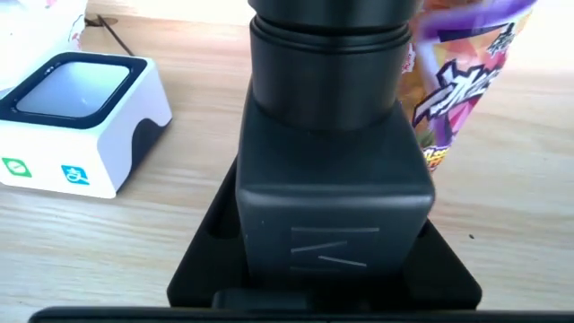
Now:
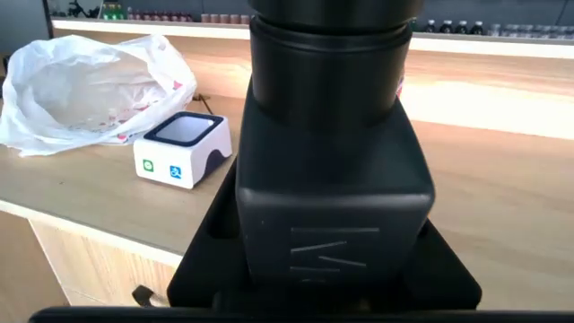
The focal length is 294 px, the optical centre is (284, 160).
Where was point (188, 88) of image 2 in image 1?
[74, 7]
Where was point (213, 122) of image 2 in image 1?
[129, 71]
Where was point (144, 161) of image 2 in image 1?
[7, 162]
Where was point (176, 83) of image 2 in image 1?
[50, 0]
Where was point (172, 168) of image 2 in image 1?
[67, 169]
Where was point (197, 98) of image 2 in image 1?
[96, 22]
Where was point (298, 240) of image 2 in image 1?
on the gripper
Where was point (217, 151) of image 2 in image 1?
[147, 121]
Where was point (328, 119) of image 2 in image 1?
on the gripper
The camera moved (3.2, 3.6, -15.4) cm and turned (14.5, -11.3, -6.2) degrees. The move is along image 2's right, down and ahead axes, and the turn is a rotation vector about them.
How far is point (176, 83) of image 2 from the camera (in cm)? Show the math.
Same point in image 1: (50, 0)
Lens distortion: small
Corrected for the turn = (50, 0) rotated by (-14.5, 11.3, 6.2) degrees = (160, 82)
Parallax in x = 160 − 176 = -16 px
Pixels from centre = 160 − 284 = -124 px
Depth = (focal length × move right − pixels from centre × move ahead) / parallax = (294 × 3.2 − (-124) × (-15.4)) / (-16) = (940.8 − 1909.6) / (-16) = -968.8 / (-16) = 60.5 cm
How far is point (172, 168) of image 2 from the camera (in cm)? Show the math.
Same point in image 1: (67, 169)
Lens distortion: small
Corrected for the turn = (67, 169) rotated by (-14.5, 11.3, 6.2) degrees = (138, 221)
Parallax in y = 221 − 168 = 53 px
Pixels from centre = 221 − 160 = 61 px
Depth = (focal length × move down − pixels from centre × move ahead) / parallax = (294 × 3.6 − 61 × (-15.4)) / 53 = (1058.4 − (-939.4)) / 53 = 1997.8 / 53 = 37.7 cm
